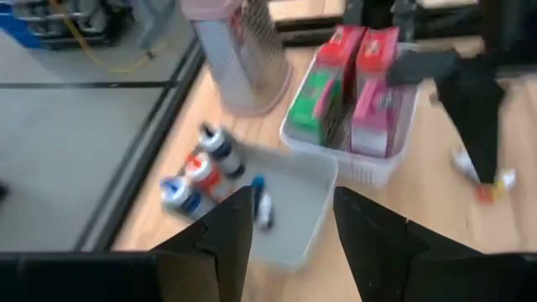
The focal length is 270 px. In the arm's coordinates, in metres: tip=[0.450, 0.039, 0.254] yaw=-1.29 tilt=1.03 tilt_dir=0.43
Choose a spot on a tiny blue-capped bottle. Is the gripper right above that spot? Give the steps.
Tiny blue-capped bottle: pixel (262, 206)
Going straight down, the gripper lands: below the image
Gap right in the image: about -0.082 m
Gap up in the image: about 0.125 m
Image right, in the arm's axes = (cos(yaw), sin(yaw)) = (cos(-1.29), sin(-1.29)) = (0.277, -0.961)
Image up, in the arm's axes = (-sin(yaw), cos(yaw)) = (0.961, 0.277)
Move = gap right * image right + gap up * image up = -0.082 * (0.277, -0.961) + 0.125 * (0.961, 0.277) = (0.097, 0.113) m
Goal = tip + move = (0.450, 0.039) + (0.097, 0.113) = (0.547, 0.152) m
Length of the move = sqrt(0.097^2 + 0.113^2) = 0.149 m
Lined up (within 0.02 m)? 0.149 >= 0.02, so no
